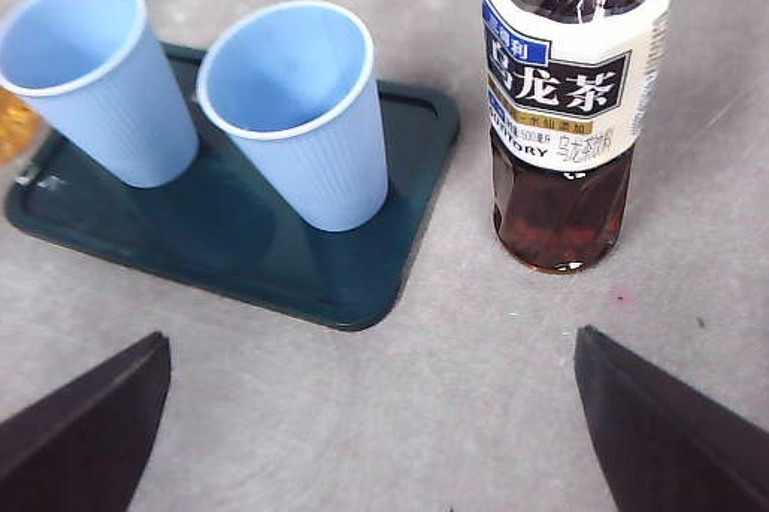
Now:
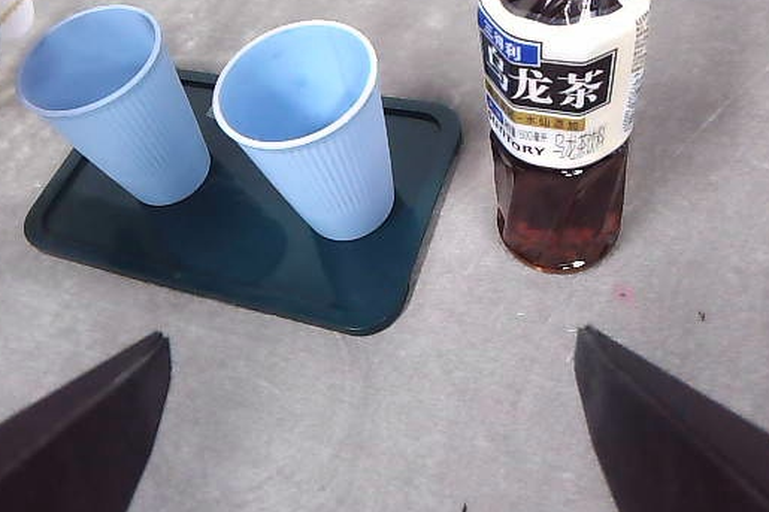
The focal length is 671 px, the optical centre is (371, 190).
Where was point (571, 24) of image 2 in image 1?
[583, 23]
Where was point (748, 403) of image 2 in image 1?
[745, 415]
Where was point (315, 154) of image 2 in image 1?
[306, 145]
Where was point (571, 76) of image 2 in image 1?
[580, 78]
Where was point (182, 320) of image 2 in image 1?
[167, 308]
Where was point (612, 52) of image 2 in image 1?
[626, 54]
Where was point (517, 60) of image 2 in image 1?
[523, 58]
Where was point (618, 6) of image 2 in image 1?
[635, 5]
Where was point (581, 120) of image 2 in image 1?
[588, 123]
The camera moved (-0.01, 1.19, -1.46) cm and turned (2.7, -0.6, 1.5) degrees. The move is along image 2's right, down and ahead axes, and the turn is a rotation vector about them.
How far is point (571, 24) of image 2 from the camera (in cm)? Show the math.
In image 1: (583, 23)
Lens distortion: small
With the camera's turn undone = (583, 23) rotated by (-2.7, 0.6, -1.5) degrees = (584, 50)
Parallax in y = 50 - 24 = 26 px
Pixels from centre = 50 - 190 = -140 px
Depth = (focal length * move down - pixels from centre * move ahead) / parallax = (671 * 1.19 - (-140) * (-1.46)) / 26 = (798.49 - 204.4) / 26 = 594.09 / 26 = 22.8 cm
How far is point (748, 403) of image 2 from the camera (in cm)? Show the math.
In image 1: (745, 415)
Lens distortion: small
With the camera's turn undone = (745, 415) rotated by (-2.7, 0.6, -1.5) degrees = (767, 442)
Parallax in y = 442 - 403 = 39 px
Pixels from centre = 442 - 190 = 252 px
Depth = (focal length * move down - pixels from centre * move ahead) / parallax = (671 * 1.19 - 252 * (-1.46)) / 39 = (798.49 - (-367.92)) / 39 = 1166.41 / 39 = 29.9 cm
